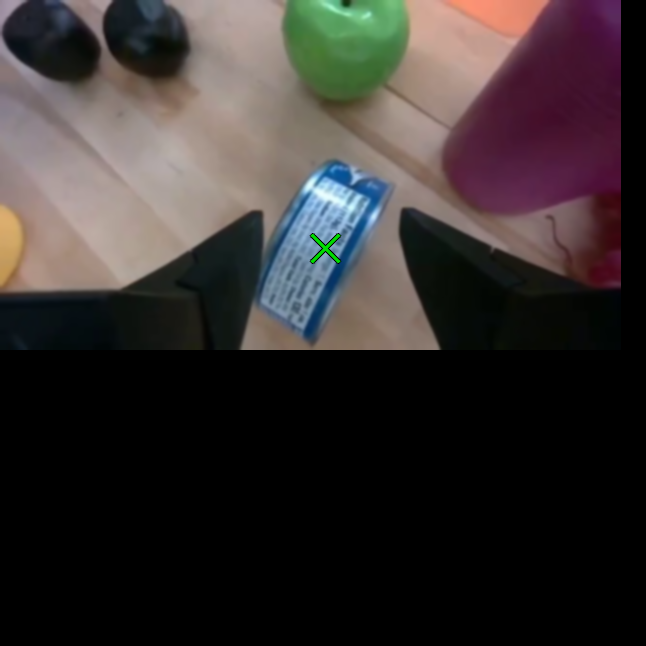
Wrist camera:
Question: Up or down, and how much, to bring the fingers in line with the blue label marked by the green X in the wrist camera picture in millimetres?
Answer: down by 13

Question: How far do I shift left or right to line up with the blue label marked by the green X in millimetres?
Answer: left by 4

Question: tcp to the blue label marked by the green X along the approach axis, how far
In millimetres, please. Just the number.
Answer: 6

